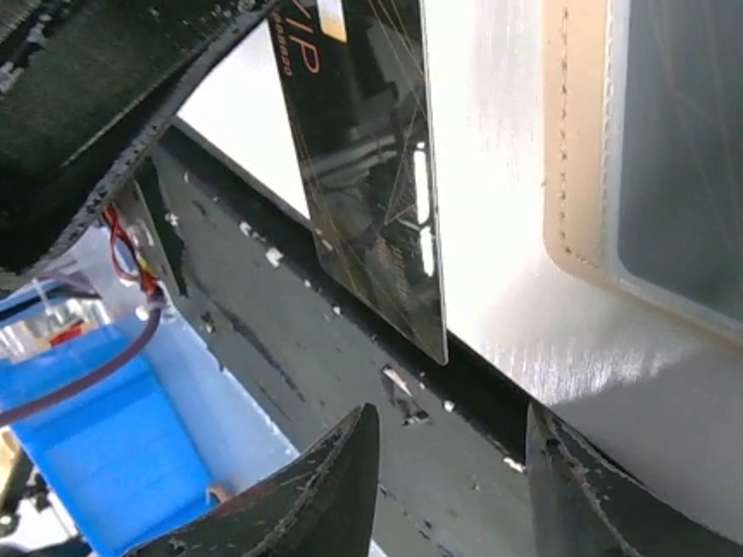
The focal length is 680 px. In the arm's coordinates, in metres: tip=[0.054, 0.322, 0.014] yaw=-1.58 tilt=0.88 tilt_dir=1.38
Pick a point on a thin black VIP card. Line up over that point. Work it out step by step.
Thin black VIP card: at (364, 149)
Where the gripper would land: (490, 394)
Error right in the image ≈ -0.034 m
Error up in the image ≈ 0.050 m
Image right, in the arm's axes = (cos(yaw), sin(yaw)) = (cos(-1.58), sin(-1.58)) = (-0.009, -1.000)
Image up, in the arm's axes = (-sin(yaw), cos(yaw)) = (1.000, -0.009)
Move = error right × image right + error up × image up = -0.034 × (-0.009, -1.000) + 0.050 × (1.000, -0.009) = (0.050, 0.034) m
New position = tip + move = (0.054, 0.322) + (0.050, 0.034) = (0.104, 0.356) m
Length of the move = √(0.050² + 0.034²) = 0.060 m
Already lined up (within 0.02 m)? 0.060 ≥ 0.02, so no
